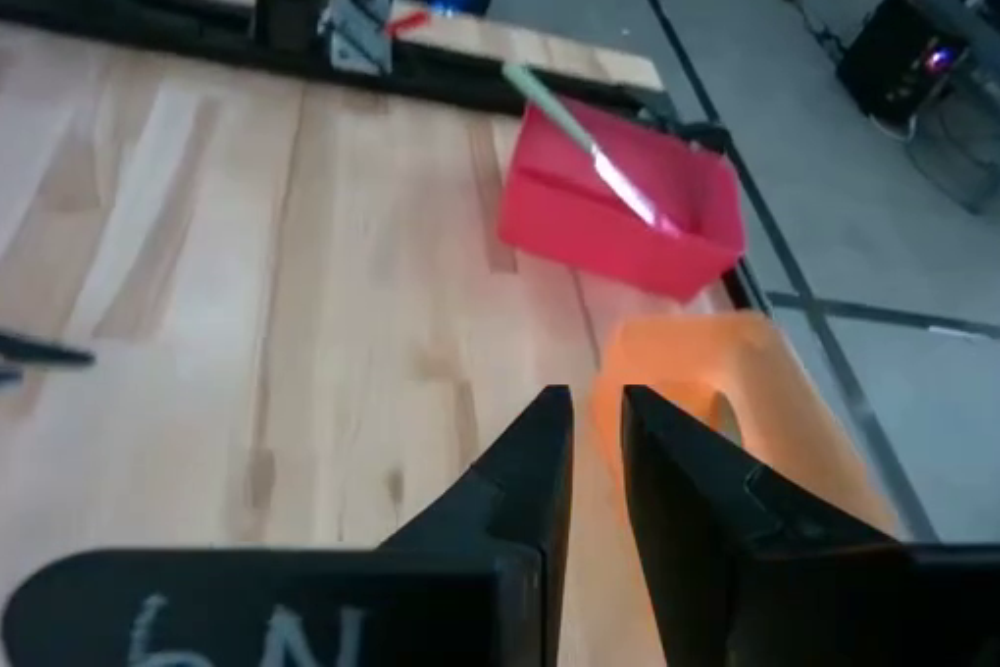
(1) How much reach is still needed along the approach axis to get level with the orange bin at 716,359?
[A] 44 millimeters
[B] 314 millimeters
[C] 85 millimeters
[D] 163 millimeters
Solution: [B] 314 millimeters
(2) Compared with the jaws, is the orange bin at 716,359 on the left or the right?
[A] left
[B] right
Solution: [B] right
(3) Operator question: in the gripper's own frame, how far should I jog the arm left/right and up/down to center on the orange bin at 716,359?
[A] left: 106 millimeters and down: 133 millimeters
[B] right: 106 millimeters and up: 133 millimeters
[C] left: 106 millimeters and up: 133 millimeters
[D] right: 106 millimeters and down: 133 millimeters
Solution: [D] right: 106 millimeters and down: 133 millimeters
